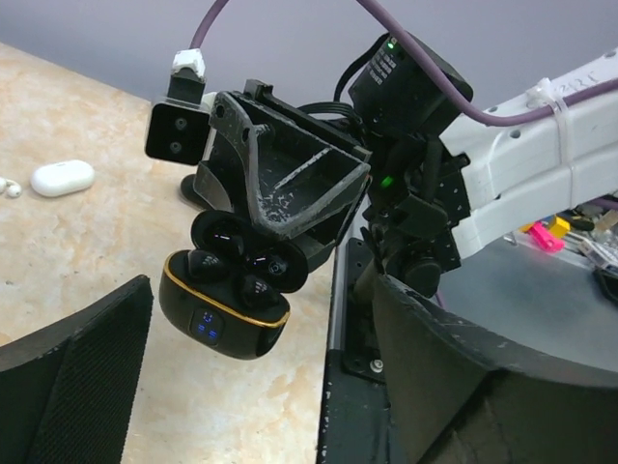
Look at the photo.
### Operator check: the black earbud at (206, 266) left or right of TCP?
Left

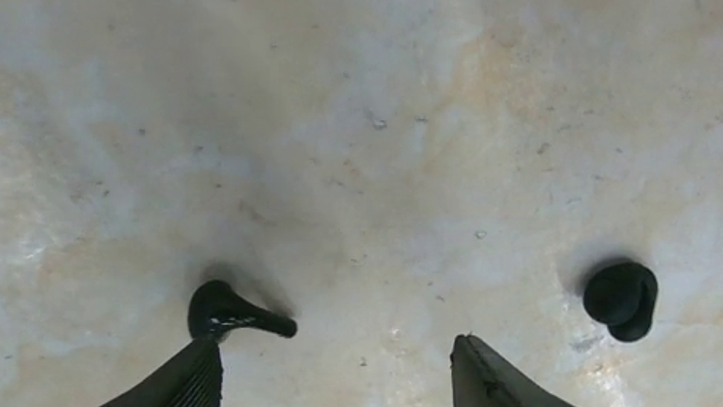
### Operator check: the black earbud at (620, 293) left or right of TCP?
Right

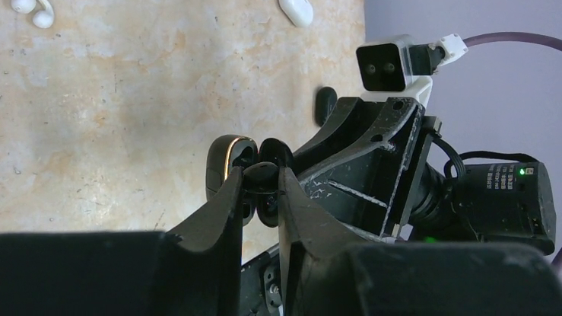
### Operator check: the earbud at (23, 1) left or right of TCP?
Left

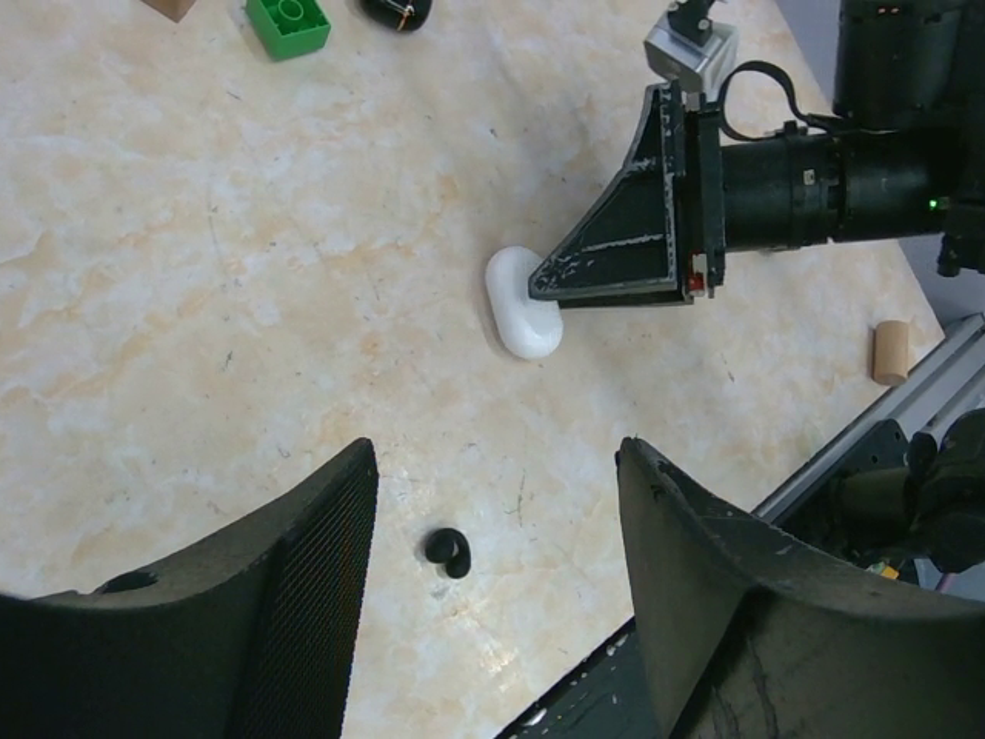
### Operator check: the earbud at (445, 545) left or right of TCP?
Left

